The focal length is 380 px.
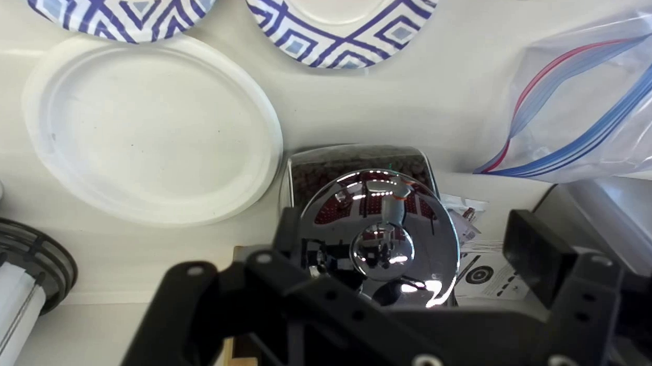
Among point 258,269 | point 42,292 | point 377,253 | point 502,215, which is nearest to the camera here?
point 258,269

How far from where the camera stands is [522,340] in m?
0.085

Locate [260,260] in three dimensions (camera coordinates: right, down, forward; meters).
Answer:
(-0.019, 0.023, 0.113)

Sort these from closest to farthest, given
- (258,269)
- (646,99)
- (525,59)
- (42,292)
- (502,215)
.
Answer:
1. (258,269)
2. (646,99)
3. (525,59)
4. (42,292)
5. (502,215)

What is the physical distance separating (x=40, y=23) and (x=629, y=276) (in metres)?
0.398

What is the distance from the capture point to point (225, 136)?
1.268ft

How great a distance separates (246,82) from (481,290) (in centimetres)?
50.7

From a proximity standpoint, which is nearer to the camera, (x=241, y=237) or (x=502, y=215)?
(x=241, y=237)

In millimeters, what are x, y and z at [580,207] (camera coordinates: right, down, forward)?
(312, 31, 466)

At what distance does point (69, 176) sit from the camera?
0.377 m

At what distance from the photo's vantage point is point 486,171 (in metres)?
0.419

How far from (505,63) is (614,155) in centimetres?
12.7

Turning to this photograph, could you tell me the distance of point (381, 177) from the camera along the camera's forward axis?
302 mm

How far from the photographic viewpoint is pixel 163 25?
296mm

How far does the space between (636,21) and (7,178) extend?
632 millimetres

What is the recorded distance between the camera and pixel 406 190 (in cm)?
29.8

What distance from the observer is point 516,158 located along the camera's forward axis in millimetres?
443

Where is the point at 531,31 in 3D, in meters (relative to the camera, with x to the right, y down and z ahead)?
(0.191, -0.141, 0.354)

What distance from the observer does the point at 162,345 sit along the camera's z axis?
0.268 ft

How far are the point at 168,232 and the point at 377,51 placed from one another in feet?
1.069

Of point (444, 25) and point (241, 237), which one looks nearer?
point (444, 25)

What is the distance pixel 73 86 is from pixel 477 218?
47.8cm

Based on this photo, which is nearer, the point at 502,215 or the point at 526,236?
the point at 526,236
